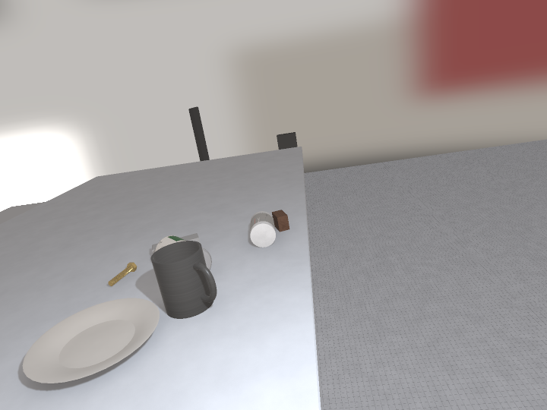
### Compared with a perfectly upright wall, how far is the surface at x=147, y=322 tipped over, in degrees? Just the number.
70

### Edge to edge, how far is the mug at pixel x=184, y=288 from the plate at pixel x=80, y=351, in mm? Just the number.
11

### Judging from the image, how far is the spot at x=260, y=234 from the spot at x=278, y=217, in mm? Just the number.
85

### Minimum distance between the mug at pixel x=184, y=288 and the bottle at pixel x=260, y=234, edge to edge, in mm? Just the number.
169

